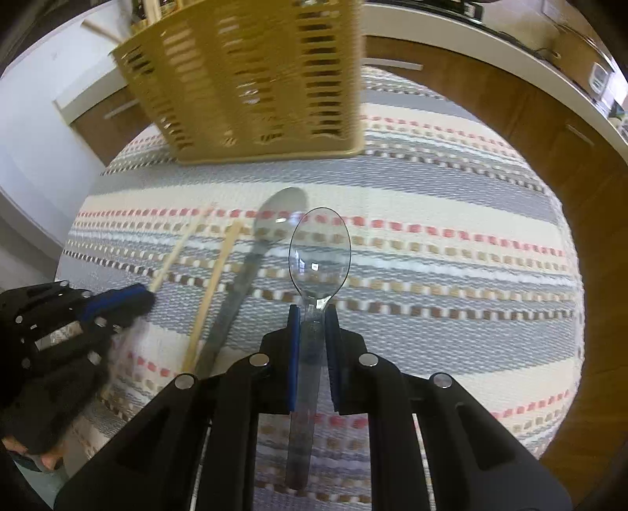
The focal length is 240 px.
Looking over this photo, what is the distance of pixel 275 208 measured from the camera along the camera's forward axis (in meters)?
0.171

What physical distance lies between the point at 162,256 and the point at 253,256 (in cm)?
8.1

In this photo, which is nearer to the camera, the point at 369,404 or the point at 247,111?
the point at 369,404

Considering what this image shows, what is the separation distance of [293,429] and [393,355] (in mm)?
71

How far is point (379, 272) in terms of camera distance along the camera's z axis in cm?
14.5

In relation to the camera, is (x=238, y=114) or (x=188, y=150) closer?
(x=238, y=114)

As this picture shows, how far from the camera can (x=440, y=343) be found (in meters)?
0.123

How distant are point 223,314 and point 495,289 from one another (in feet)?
0.598

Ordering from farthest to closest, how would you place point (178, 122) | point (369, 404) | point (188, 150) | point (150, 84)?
1. point (188, 150)
2. point (178, 122)
3. point (150, 84)
4. point (369, 404)

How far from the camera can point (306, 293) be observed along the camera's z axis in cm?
13.0

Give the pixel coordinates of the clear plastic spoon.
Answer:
(320, 256)

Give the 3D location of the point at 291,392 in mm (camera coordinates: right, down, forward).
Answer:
(-7, 42, 66)

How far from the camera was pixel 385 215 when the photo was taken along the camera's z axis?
0.526 feet

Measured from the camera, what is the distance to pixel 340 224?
15.0 cm

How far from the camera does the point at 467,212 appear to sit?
6.10 inches

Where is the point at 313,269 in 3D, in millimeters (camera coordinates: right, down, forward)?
(0, 7, 135)

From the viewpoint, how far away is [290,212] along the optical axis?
16.8 cm

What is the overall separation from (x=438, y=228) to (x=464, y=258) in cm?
2.9
